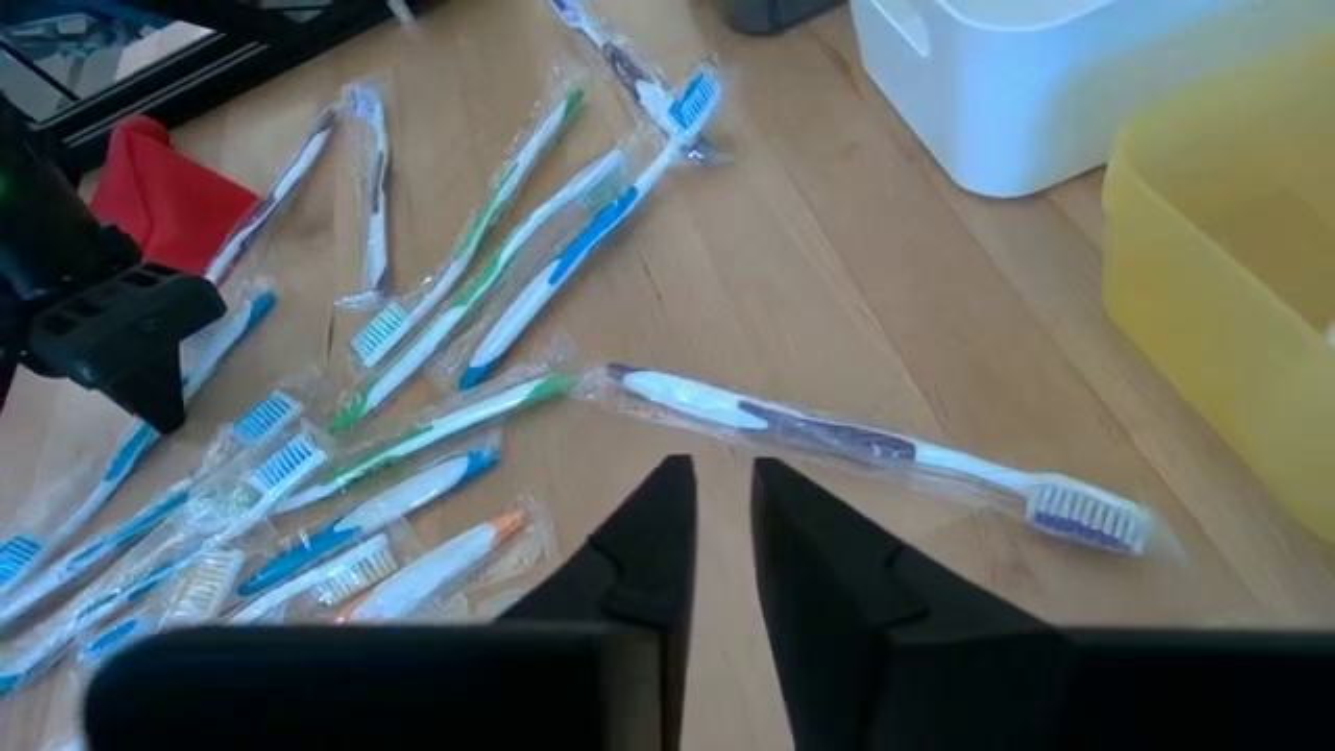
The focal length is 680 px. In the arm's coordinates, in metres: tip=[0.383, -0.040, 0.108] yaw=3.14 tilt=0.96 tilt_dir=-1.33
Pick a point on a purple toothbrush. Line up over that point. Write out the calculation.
Purple toothbrush: at (877, 447)
Where the gripper would land: (826, 631)
Gap right in the image ≈ 0.024 m
Gap up in the image ≈ 0.054 m
Image right, in the arm's axes = (cos(yaw), sin(yaw)) = (cos(3.14), sin(3.14)) = (-1.000, 0.002)
Image up, in the arm's axes = (-sin(yaw), cos(yaw)) = (-0.002, -1.000)
Move = gap right * image right + gap up * image up = 0.024 * (-1.000, 0.002) + 0.054 * (-0.002, -1.000) = (-0.024, -0.054) m
Goal = tip + move = (0.383, -0.040) + (-0.024, -0.054) = (0.359, -0.094) m
Length of the move = sqrt((-0.024)^2 + (-0.054)^2) = 0.059 m
Lined up already (within 0.02 m)? 0.059 >= 0.02, so no
